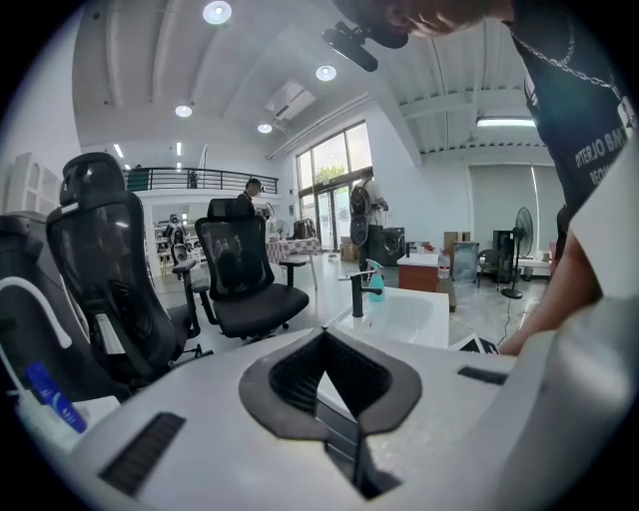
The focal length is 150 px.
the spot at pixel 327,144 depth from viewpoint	15.6 feet.
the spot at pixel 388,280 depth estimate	8.7 feet.
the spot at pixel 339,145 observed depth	14.8 feet.
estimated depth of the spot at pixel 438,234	10.5 feet.
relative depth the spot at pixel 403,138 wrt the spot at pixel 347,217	-9.5 feet.
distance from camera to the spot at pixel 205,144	13.2 feet.
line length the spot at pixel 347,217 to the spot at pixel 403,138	10.0 feet.
